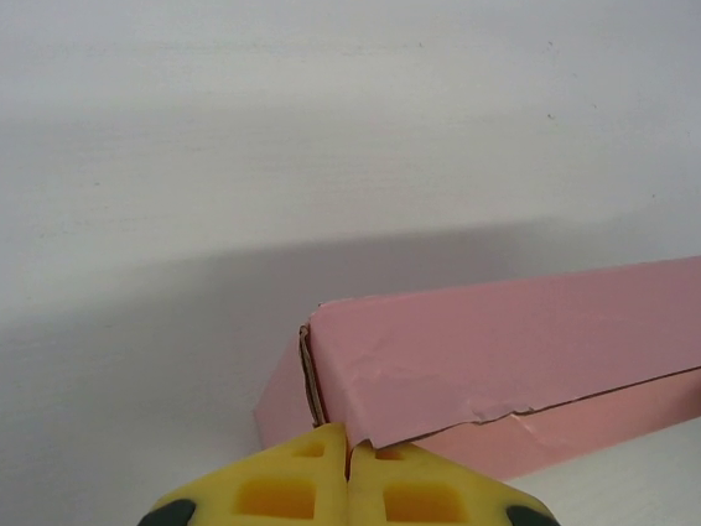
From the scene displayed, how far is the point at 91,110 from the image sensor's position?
0.731 feet

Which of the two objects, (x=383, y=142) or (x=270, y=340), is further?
(x=383, y=142)

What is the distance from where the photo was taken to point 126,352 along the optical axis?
0.182m

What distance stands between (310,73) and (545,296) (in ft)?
0.656

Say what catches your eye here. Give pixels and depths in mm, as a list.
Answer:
- paper box (536,336): 113 mm

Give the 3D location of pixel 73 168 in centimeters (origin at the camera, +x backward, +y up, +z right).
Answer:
(-20.8, 4.1, -12.0)

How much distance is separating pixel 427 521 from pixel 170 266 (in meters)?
0.161

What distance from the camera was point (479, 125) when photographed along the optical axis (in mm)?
292

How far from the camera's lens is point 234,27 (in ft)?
0.889

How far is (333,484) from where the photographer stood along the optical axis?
68 mm

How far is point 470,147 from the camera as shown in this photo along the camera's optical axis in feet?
0.924

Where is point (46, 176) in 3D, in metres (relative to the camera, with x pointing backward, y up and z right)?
(-0.203, 0.037, -0.129)

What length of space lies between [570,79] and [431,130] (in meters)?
0.131

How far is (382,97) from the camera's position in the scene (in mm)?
279

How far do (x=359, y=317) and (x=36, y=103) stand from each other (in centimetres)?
20.0

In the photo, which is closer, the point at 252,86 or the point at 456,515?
the point at 456,515

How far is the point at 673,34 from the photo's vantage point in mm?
404

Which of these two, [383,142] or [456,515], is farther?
[383,142]
